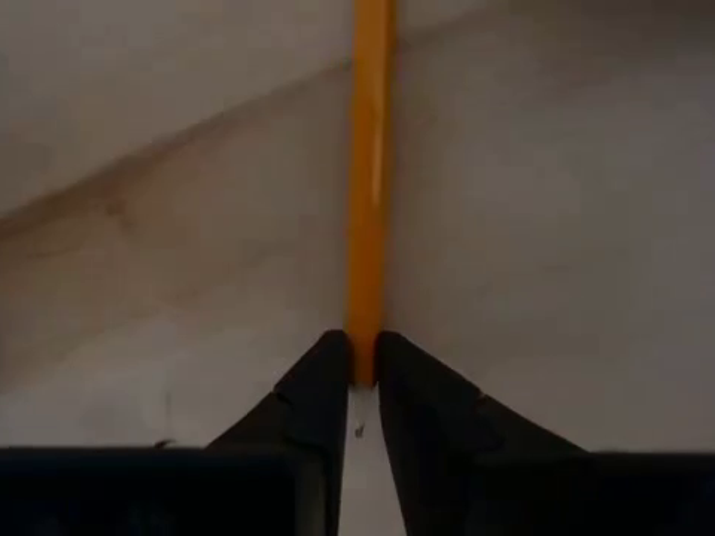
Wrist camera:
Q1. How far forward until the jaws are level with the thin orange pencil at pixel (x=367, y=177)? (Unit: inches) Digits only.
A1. 0.3

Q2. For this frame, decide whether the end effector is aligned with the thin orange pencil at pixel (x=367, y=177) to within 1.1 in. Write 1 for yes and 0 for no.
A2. 0

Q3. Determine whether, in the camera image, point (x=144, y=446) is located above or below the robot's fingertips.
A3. below

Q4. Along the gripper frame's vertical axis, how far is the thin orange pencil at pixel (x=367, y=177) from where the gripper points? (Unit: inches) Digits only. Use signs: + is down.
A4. -1.5

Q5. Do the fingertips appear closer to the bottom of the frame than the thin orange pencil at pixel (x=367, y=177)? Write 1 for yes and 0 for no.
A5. 1

